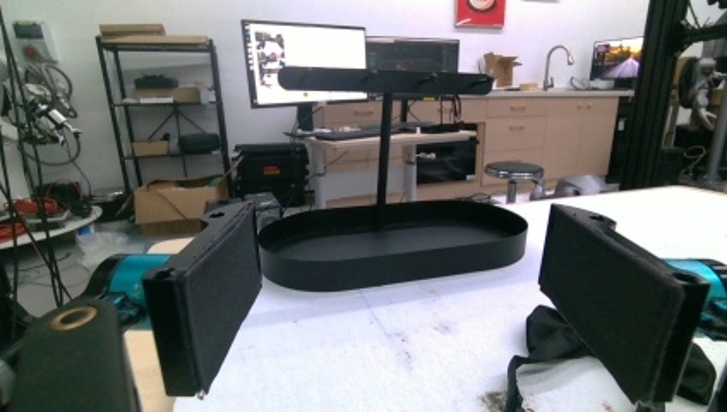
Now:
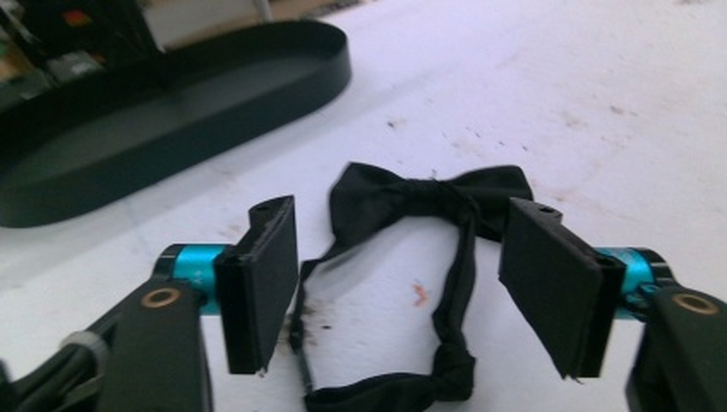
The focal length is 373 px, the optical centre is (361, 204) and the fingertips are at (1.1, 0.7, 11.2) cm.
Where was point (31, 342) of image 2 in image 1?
[308, 355]
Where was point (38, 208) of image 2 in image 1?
[300, 278]
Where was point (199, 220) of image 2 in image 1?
[416, 316]
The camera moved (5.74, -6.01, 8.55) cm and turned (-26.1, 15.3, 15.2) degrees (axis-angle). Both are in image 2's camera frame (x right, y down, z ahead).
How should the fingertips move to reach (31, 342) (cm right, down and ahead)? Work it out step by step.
In image 1: (308, 355)
Lens distortion: small
Without the rotation = (308, 355) rotated by (26.1, -15.3, -15.2) degrees = (228, 204)
Parallax in x = 228 − 31 = 197 px
Pixels from centre = 228 − 361 = -133 px
Depth = (focal length × move right − pixels from centre × move ahead) / parallax = (373 × 5.74 − (-133) × 8.55) / 197 = (2141.02 − (-1137.15)) / 197 = 3278.17 / 197 = 16.6 cm
Right of the camera ≈ -14.9 cm
Down from the camera ≈ 6.2 cm
From the fingertips = (right, down, depth) − fingertips = (-14.9, 6.2, 16.6) − (1.1, 0.7, 11.2) = (-16.0, 5.5, 5.4) cm
Between the fingers? no
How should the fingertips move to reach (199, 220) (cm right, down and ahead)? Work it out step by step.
In image 1: (416, 316)
Lens distortion: small
Without the rotation = (416, 316) rotated by (26.1, -15.3, -15.2) degrees = (319, 139)
Parallax in x = 319 − 199 = 120 px
Pixels from centre = 319 − 361 = -42 px
Depth = (focal length × move right − pixels from centre × move ahead) / parallax = (373 × 5.74 − (-42) × 8.55) / 120 = (2141.02 − (-359.1)) / 120 = 2500.12 / 120 = 20.8 cm
Right of the camera = (x − centre x) × depth / focal length = (199 − 361) × 20.8 / 373 = -9.0 cm
Down from the camera = (y − centre y) × depth / focal length = (220 − 204) × 20.8 / 373 = 0.9 cm
From the fingertips = (right, down, depth) − fingertips = (-9.0, 0.9, 20.8) − (1.1, 0.7, 11.2) = (-10.1, 0.2, 9.6) cm
Between the fingers? no
